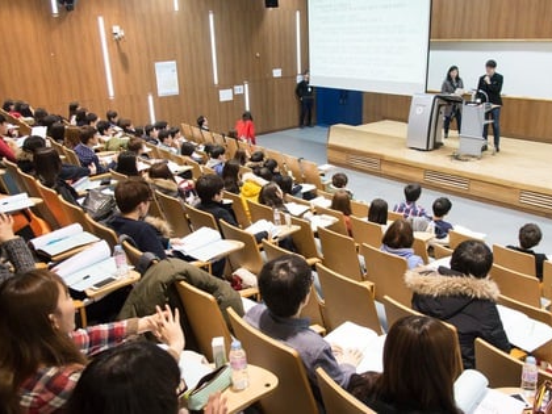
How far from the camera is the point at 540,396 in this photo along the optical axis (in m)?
2.05

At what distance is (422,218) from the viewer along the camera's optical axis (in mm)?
5314

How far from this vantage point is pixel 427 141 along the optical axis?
928cm

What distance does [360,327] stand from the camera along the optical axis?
2.85m

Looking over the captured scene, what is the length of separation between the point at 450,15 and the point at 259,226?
8.96m

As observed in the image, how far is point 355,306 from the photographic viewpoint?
10.4 ft

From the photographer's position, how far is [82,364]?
1.85 m

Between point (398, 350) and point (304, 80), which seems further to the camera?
point (304, 80)

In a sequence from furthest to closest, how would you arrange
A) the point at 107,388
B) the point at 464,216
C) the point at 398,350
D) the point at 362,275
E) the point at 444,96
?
the point at 444,96 → the point at 464,216 → the point at 362,275 → the point at 398,350 → the point at 107,388

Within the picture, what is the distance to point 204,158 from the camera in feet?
26.3

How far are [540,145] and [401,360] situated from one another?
9.39 metres

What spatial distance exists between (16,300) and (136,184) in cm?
187

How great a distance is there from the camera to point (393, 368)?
1.71m

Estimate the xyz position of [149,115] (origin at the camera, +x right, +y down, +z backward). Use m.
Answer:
(-3.01, -2.18, -11.92)

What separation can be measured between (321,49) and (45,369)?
34.9 ft

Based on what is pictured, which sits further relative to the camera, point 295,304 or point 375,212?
point 375,212

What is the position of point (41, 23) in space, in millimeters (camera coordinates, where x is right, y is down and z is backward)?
(-4716, -3699, -10064)

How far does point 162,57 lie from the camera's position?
38.8ft

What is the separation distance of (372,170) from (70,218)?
647 centimetres

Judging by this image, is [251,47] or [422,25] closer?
[422,25]

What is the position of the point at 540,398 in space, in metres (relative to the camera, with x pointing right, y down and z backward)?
(1.06, 0.77, -2.04)

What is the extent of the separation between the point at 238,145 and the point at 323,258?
4.96 meters

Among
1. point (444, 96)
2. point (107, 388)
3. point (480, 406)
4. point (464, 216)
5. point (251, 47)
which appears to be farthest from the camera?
point (251, 47)
